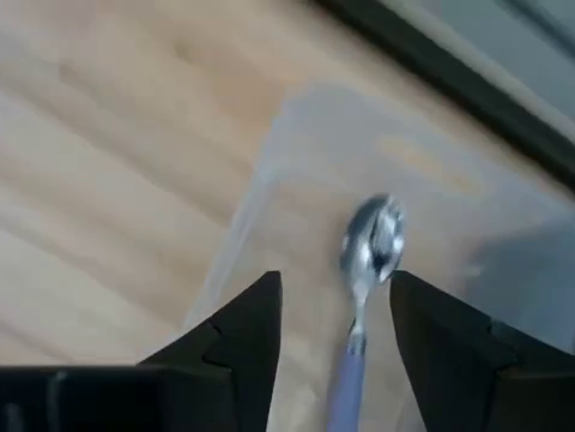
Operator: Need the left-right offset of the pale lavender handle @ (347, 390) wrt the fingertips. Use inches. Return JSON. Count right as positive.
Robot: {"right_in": 0.5}
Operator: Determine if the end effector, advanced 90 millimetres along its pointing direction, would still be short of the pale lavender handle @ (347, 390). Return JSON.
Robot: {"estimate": false}
